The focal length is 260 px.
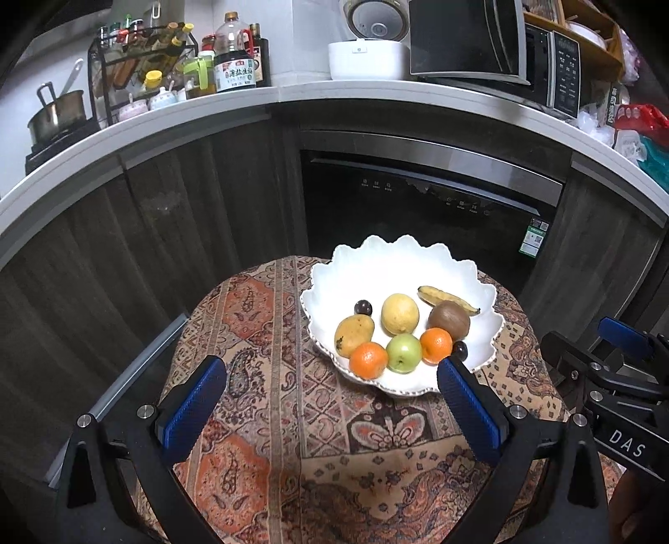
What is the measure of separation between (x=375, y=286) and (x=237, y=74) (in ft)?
1.86

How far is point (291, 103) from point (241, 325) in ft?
1.62

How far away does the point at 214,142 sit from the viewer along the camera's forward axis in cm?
39.8

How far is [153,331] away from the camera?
16.21 inches

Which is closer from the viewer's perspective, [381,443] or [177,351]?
[381,443]

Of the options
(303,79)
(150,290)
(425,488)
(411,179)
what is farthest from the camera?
(303,79)

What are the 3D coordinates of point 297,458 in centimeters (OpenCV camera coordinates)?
(-3.8, 19.5, 24.0)

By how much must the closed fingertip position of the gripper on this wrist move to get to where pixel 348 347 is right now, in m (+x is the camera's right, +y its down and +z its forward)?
(0.022, 0.042, 0.179)

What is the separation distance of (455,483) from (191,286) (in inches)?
21.86

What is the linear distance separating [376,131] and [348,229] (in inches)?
10.38

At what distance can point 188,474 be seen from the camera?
210 mm

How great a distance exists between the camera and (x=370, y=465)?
232 mm

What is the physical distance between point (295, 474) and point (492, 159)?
1.868 feet

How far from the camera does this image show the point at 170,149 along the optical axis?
1.071 ft

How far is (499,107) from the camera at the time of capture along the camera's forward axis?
276mm

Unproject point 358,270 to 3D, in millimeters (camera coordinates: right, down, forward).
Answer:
(45, -23, 422)

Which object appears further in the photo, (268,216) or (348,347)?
(268,216)

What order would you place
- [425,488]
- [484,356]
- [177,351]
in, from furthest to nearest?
1. [177,351]
2. [484,356]
3. [425,488]

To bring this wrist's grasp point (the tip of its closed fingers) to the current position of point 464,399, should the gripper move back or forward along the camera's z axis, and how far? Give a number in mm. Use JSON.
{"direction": "back", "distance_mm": 51}

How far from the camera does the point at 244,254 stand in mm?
592

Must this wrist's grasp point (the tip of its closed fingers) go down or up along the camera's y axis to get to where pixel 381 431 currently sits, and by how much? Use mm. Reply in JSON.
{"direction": "down", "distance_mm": 137}

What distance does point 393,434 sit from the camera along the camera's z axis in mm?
258

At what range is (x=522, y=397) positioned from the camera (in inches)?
10.30

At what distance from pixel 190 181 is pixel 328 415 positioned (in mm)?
442

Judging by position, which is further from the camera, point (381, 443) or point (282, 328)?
point (282, 328)

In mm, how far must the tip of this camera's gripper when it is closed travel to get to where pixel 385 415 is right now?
205

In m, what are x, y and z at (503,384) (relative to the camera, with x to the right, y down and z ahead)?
(0.245, 0.141, 0.284)
